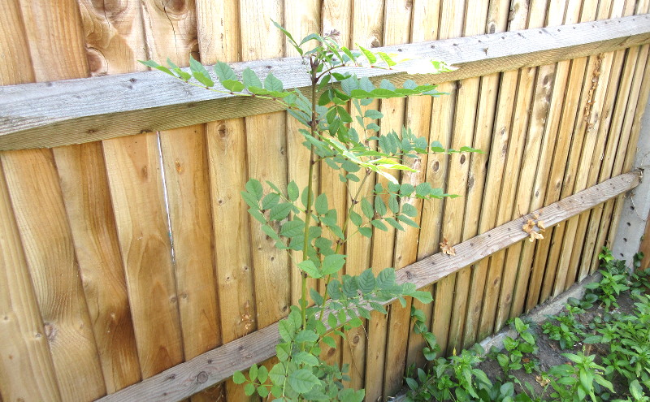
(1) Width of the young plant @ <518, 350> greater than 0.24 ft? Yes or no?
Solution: Yes.
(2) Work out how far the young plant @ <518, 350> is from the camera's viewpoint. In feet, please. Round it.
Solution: 10 ft.
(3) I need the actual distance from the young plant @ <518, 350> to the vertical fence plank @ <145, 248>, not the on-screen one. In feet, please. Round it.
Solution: 6 ft.
